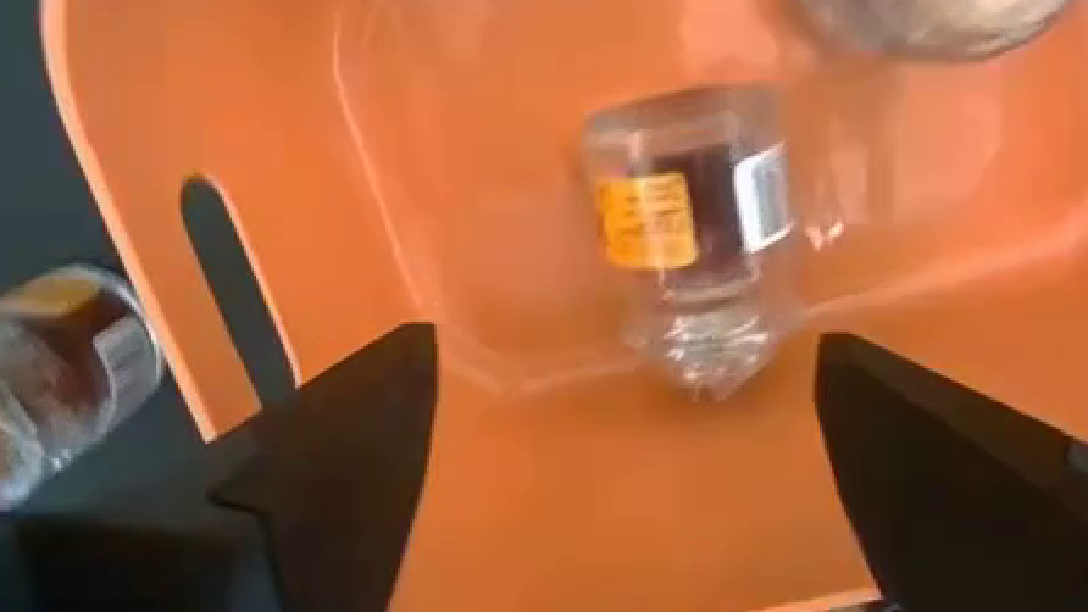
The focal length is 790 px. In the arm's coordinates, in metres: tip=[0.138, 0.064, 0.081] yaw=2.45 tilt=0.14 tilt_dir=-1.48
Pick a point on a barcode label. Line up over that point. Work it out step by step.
Barcode label: at (759, 169)
Going straight down, the gripper lands at: (638, 245)
Error right in the picture ≈ 0.024 m
Error up in the picture ≈ 0.015 m
Picture right, in the arm's axes = (cos(yaw), sin(yaw)) = (cos(2.45), sin(2.45)) = (-0.770, 0.638)
Picture up, in the arm's axes = (-sin(yaw), cos(yaw)) = (-0.638, -0.770)
Move = error right · picture right + error up · picture up = 0.024 · (-0.770, 0.638) + 0.015 · (-0.638, -0.770) = (-0.028, 0.004) m
New position = tip + move = (0.138, 0.064) + (-0.028, 0.004) = (0.110, 0.068) m
Length of the move = √((-0.028)² + 0.004²) = 0.028 m
Lined up already (within 0.02 m)? 0.028 ≥ 0.02, so no
